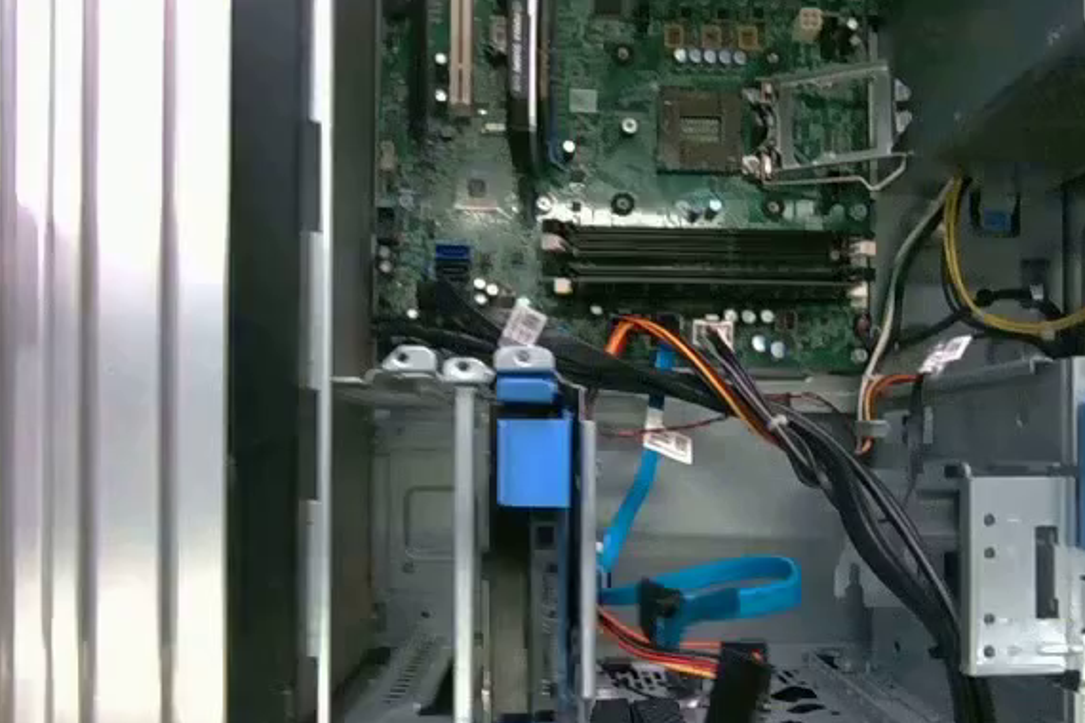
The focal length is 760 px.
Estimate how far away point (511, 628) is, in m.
0.238
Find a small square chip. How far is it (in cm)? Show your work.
Pixel: (699, 136)
Opposite edges: (699, 171), (702, 89)
Apparent size = √((702 − 699)² + (171 − 89)²) = 82 px
Real size ≈ 4.2 cm
Distance from the camera = focal length × real size ÷ apparent size = 760 × 4.2 ÷ 82 = 38.9 cm
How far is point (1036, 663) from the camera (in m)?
0.242
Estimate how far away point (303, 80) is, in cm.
21.8
